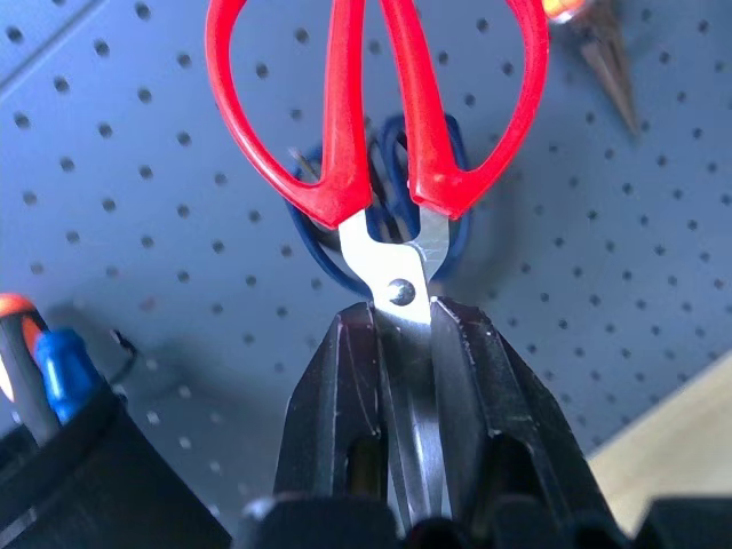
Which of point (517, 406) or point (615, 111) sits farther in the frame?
point (615, 111)

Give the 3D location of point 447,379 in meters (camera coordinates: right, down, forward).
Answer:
(0.016, 0.019, 0.086)

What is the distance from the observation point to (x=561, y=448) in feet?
0.210

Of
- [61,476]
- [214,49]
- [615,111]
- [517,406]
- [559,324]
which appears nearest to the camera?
[517,406]

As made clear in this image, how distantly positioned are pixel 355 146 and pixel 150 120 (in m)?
0.149

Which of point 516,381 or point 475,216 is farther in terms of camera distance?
point 475,216

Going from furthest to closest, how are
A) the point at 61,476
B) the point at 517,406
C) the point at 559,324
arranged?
1. the point at 559,324
2. the point at 61,476
3. the point at 517,406

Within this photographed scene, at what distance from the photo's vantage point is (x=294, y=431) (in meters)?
0.068

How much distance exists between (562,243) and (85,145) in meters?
0.250

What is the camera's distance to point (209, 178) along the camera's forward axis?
216mm

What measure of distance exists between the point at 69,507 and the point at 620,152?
304 mm

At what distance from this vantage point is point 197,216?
0.726 feet

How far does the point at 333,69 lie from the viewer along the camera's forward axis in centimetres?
10.0

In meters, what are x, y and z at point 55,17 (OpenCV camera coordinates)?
(-0.130, -0.111, 0.187)

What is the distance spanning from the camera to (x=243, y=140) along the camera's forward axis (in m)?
0.103

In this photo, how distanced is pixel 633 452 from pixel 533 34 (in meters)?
0.295

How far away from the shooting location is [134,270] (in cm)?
22.6

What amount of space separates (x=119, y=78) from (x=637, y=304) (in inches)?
12.24

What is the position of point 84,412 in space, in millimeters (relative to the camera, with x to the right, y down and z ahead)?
(-111, 53, 177)

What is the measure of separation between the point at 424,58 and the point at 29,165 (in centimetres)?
19.7

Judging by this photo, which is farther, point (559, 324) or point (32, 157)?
point (559, 324)

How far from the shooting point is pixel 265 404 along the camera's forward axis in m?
0.264

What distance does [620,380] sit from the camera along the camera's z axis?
11.78 inches
